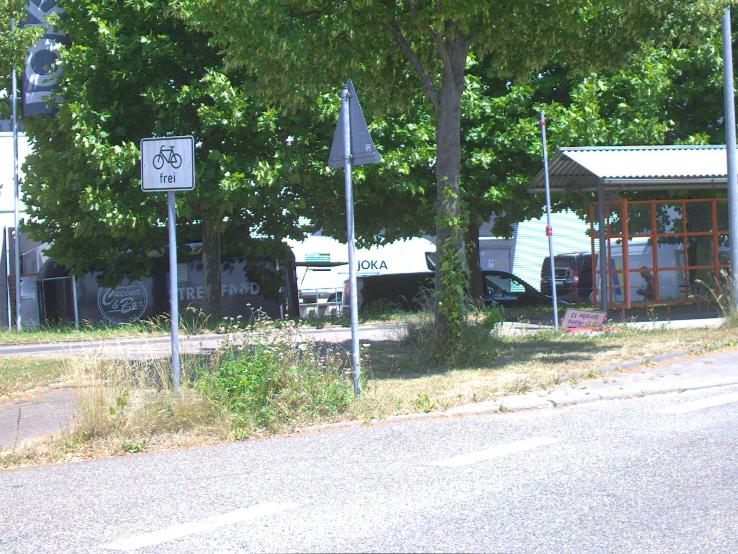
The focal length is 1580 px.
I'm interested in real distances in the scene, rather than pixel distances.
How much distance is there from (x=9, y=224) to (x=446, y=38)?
36973 millimetres

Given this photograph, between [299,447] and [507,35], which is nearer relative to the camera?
[299,447]

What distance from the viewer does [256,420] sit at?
1241cm

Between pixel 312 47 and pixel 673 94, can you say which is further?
pixel 673 94

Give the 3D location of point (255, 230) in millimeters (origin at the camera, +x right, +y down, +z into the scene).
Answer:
(-2204, -892, 30764)

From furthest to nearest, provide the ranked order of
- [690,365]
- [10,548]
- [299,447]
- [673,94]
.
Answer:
[673,94]
[690,365]
[299,447]
[10,548]

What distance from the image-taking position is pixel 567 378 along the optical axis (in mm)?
15131

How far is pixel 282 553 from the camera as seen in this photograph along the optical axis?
777 cm

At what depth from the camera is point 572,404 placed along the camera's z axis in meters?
13.1

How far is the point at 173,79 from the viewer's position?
82.1 feet

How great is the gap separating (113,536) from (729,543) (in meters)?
3.18

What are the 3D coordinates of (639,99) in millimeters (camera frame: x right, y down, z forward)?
(4833, -3137, 28219)

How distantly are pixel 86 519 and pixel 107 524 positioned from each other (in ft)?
0.66

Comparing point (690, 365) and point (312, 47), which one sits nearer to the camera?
point (312, 47)

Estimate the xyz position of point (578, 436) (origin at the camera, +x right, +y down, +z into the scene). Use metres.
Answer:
(1.55, 1.17, 11.68)

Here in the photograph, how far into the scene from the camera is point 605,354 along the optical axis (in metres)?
18.2

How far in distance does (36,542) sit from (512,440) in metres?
4.32

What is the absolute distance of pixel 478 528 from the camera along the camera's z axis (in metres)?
8.34

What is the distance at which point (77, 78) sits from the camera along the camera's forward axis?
25327 millimetres

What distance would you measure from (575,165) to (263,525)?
1770 cm

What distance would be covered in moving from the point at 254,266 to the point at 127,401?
731 inches

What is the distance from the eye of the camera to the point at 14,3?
14.6 meters

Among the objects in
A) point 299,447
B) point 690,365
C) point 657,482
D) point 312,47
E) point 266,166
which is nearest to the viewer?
point 657,482
